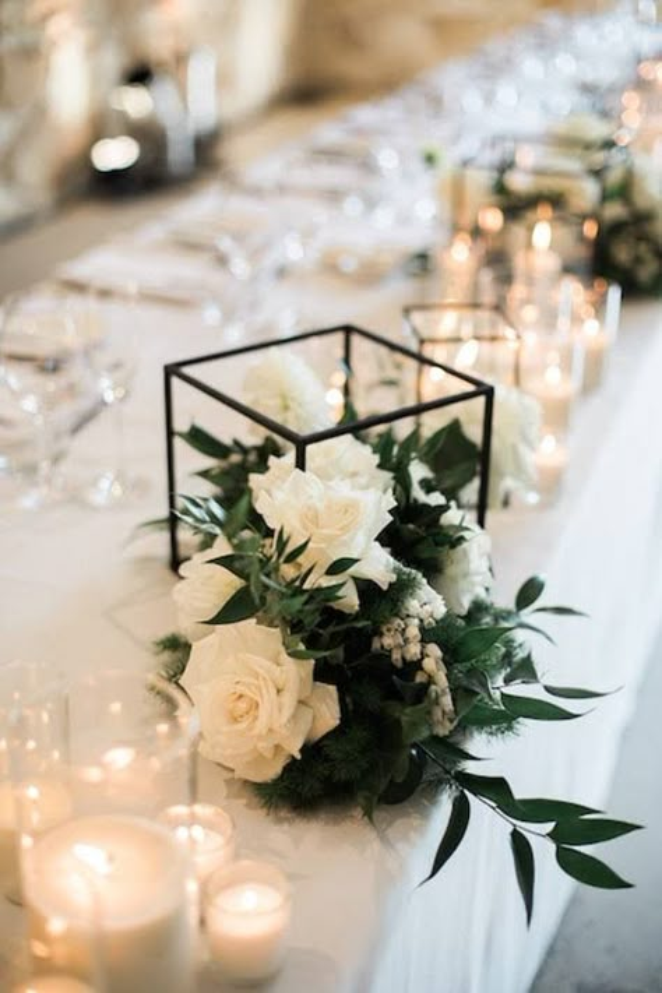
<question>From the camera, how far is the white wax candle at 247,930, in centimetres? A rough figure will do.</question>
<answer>Its depth is about 126 cm.</answer>
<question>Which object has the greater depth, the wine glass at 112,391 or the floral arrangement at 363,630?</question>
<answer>The wine glass is further.</answer>
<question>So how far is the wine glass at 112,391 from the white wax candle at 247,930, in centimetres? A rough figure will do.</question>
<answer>They're about 77 cm apart.</answer>
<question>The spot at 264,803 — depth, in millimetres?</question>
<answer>I'd estimate 1422 mm.</answer>
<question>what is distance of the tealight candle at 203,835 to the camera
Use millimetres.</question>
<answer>It's roughly 1325 mm from the lens.</answer>
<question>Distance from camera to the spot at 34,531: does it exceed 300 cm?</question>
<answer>No.</answer>
